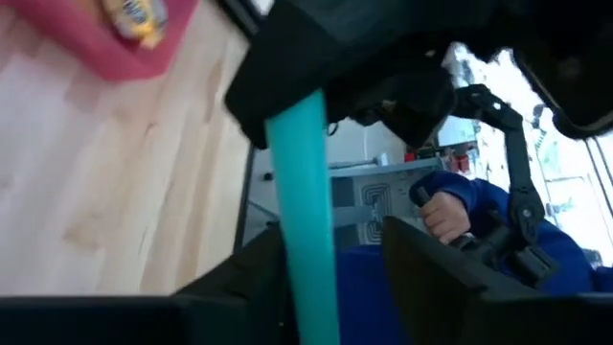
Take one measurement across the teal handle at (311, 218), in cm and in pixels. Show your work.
Physical size ~ 1.5 cm
Edges: (281, 220), (332, 217)
Size in pixels = sqrt((332 - 281)**2 + (220 - 217)**2) = 51 px
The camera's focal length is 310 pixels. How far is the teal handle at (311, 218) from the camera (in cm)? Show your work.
Distance = focal length * physical size / size in pixels = 310 * 1.5 / 51 = 9.1 cm
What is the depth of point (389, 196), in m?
1.519
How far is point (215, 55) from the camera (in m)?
0.505
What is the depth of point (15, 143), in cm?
25.5
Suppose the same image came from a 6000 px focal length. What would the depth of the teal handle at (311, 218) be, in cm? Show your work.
Distance = focal length * physical size / size in pixels = 6000 * 1.5 / 51 = 176.5 cm
